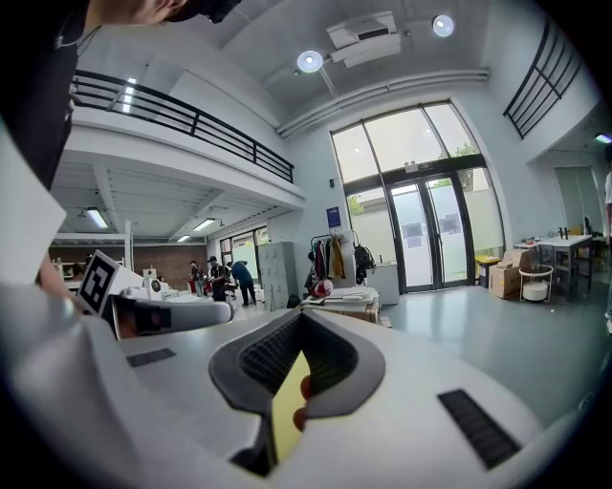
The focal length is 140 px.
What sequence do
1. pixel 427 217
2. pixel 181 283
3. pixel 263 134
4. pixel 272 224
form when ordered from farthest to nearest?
pixel 181 283
pixel 272 224
pixel 263 134
pixel 427 217

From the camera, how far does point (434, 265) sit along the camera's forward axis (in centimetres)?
241.1

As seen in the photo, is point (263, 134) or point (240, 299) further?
point (240, 299)

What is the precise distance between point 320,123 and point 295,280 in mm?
4461

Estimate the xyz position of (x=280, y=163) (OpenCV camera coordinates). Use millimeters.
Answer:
(-627, -2056, 3518)

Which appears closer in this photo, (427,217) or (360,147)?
(427,217)

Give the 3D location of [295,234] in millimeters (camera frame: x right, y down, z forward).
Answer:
(-226, -186, 3827)

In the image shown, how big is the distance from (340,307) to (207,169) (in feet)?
9.100

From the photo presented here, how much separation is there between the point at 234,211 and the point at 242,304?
2.939m

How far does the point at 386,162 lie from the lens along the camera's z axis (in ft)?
9.484

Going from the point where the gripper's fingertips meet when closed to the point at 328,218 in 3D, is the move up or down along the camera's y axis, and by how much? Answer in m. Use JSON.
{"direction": "up", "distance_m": 0.604}

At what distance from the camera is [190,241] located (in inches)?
223.84

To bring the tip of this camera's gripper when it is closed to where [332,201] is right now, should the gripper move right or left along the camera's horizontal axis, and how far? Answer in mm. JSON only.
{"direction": "right", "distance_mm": 667}

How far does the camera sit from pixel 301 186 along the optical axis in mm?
3745

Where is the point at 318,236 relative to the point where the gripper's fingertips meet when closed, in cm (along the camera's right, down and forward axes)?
(33.8, -16.9, 317.1)

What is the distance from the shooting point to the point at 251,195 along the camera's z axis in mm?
2517

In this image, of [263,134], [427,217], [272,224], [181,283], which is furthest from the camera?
[181,283]

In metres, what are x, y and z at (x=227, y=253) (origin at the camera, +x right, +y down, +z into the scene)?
(-3.411, 0.538, 5.915)

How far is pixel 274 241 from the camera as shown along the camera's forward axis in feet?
13.816

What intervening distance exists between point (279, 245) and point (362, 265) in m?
2.002

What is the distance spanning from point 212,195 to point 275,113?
314.5 centimetres

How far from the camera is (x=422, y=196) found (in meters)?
2.542

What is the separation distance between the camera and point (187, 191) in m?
2.266

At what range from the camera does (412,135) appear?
251.4 cm

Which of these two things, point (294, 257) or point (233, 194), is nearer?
point (233, 194)

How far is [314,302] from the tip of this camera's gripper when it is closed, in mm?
2361

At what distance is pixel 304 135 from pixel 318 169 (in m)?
1.369
